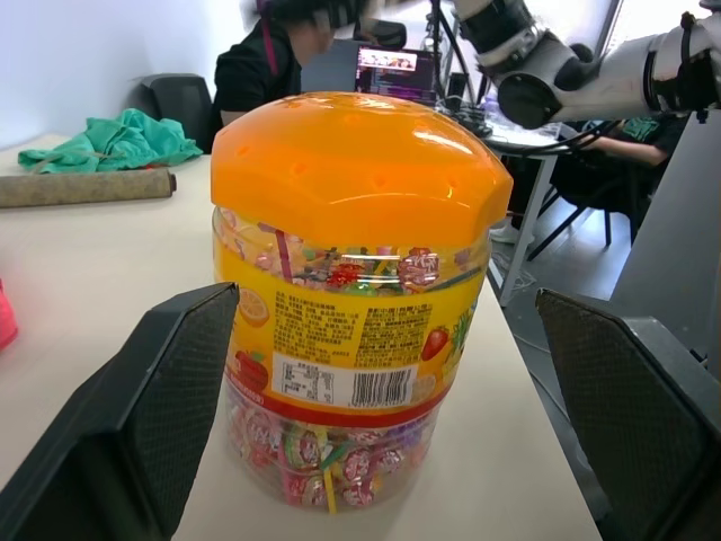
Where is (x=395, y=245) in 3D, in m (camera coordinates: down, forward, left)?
(-0.009, 0.147, -0.012)

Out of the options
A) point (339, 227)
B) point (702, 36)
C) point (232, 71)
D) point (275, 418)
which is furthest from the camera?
point (232, 71)

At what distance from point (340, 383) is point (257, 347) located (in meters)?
0.037

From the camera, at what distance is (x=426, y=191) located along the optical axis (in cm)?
14.4

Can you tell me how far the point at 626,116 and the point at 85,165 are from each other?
2.235ft

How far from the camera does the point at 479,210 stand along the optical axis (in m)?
0.152

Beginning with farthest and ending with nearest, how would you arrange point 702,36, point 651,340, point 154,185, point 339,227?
point 154,185 → point 702,36 → point 339,227 → point 651,340

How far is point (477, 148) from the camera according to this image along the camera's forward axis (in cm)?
16.9

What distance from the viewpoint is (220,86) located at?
102.5 cm

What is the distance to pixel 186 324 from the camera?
0.072 meters

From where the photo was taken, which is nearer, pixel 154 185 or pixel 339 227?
pixel 339 227

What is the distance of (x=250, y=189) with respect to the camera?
0.155 m

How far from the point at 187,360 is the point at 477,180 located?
116 millimetres

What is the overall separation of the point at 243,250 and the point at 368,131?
6.3 cm

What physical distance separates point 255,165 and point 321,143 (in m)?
0.025

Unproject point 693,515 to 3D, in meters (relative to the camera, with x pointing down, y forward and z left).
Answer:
(0.033, 0.059, -0.045)

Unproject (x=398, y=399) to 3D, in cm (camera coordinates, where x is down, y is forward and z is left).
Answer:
(5.4, 18.7, -1.7)

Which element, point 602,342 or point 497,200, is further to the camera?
point 497,200

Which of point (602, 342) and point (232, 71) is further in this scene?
point (232, 71)

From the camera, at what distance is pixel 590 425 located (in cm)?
8.0

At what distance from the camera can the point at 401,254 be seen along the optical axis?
154 mm

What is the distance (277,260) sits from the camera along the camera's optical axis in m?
0.158

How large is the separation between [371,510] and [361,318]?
142 millimetres
